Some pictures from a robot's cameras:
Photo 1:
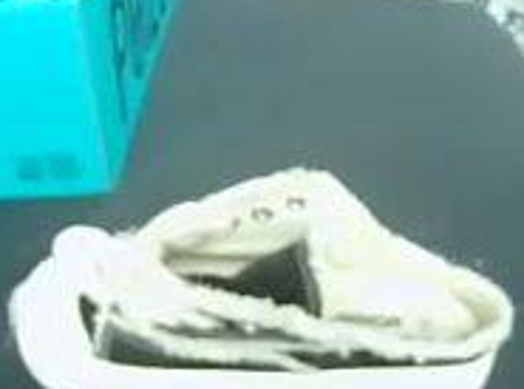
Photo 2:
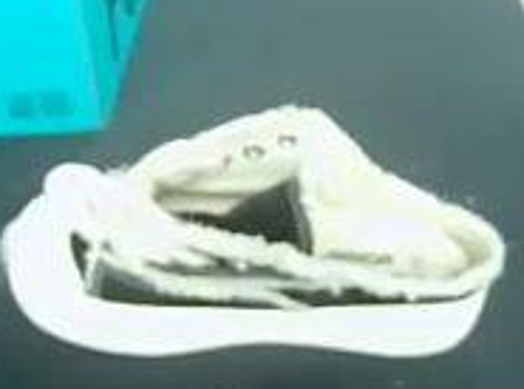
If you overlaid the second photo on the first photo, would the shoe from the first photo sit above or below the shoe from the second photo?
below
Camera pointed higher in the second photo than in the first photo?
no
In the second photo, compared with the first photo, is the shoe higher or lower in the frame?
higher
